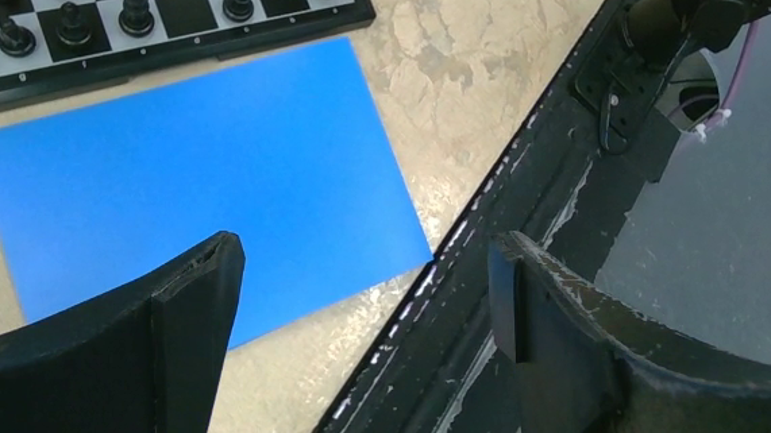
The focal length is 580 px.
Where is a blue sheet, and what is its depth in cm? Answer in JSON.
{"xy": [245, 151], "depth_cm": 35.7}
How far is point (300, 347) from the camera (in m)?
0.35
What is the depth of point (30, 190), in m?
0.31
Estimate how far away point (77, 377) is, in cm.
7.2
